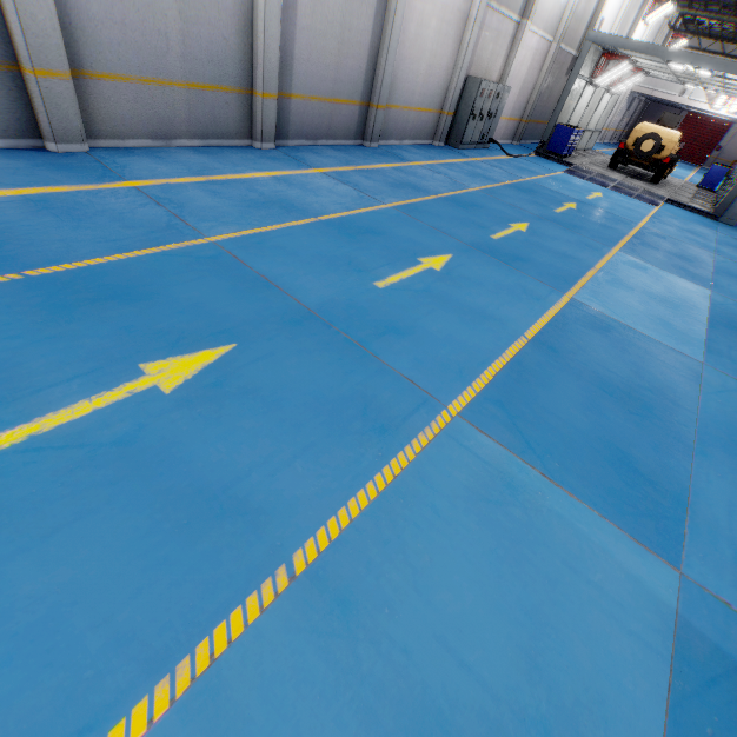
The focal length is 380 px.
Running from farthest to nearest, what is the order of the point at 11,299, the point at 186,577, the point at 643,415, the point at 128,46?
1. the point at 128,46
2. the point at 643,415
3. the point at 11,299
4. the point at 186,577

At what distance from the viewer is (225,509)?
2433 mm

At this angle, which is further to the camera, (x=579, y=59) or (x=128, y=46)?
(x=579, y=59)

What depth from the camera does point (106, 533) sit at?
2.18m

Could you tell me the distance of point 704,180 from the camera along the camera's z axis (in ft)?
67.3

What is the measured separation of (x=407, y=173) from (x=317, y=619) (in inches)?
410

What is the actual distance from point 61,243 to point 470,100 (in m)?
14.5

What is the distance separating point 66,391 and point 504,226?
8.33 m

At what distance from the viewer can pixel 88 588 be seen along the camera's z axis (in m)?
1.98

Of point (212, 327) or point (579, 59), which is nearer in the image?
point (212, 327)

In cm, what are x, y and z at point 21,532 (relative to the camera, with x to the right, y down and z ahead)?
(-193, 92, 210)

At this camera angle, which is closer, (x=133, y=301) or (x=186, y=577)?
(x=186, y=577)

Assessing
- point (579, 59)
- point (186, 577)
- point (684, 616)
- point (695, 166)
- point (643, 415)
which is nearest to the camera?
point (186, 577)

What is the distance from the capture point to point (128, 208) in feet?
17.1

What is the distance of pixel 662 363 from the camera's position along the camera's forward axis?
5.19 m

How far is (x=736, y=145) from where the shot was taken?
118 ft

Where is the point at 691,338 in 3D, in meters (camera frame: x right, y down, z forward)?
(5.18, -0.48, 6.02)

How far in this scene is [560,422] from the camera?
3.79 metres

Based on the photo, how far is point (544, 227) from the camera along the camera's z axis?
8983mm

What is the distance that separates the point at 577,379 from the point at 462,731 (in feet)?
12.0

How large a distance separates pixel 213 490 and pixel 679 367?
6.03 meters

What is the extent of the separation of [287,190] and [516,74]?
14962 millimetres

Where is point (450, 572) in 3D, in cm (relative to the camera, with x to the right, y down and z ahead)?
(53, 133, 243)
